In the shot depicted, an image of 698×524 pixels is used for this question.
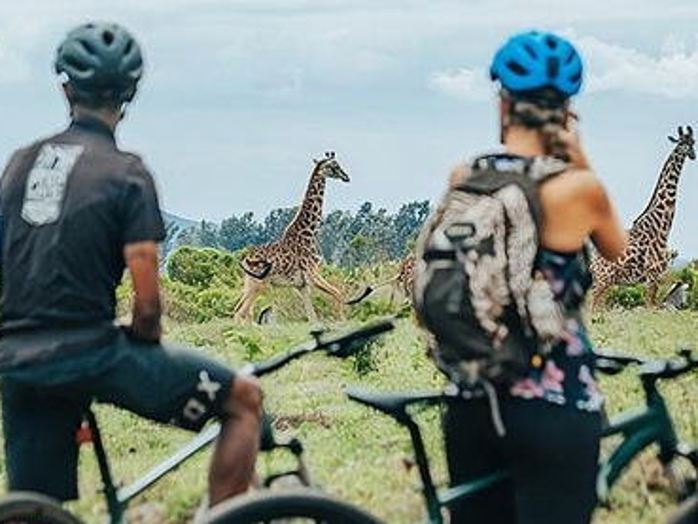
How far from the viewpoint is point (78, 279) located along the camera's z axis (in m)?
6.23

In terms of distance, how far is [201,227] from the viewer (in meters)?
66.2

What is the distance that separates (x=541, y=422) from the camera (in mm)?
5911

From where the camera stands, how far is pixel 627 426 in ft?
21.1

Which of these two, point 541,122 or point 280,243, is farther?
point 280,243

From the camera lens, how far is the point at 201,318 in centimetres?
2886

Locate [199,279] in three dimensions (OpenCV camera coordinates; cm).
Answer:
(-250, 28, 3405)

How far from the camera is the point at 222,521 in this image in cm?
589

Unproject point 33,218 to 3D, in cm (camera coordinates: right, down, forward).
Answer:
(-98, -13, 629)

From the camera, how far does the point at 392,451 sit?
11454mm

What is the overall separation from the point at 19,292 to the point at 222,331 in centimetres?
1419

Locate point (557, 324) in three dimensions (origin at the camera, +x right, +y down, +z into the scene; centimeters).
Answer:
(60, 18, 589)

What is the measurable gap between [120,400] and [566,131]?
1597mm

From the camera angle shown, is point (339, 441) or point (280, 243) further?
point (280, 243)

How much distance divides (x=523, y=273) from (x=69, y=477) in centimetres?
168

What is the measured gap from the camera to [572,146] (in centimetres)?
605

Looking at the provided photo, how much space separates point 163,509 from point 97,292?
321 cm

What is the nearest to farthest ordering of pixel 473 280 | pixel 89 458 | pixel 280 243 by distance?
pixel 473 280
pixel 89 458
pixel 280 243

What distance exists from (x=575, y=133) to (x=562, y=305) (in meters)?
0.54

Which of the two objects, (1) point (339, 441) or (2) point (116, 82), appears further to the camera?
(1) point (339, 441)

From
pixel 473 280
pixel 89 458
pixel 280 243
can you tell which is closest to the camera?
pixel 473 280

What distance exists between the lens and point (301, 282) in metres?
26.2

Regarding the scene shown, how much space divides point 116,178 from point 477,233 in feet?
3.82
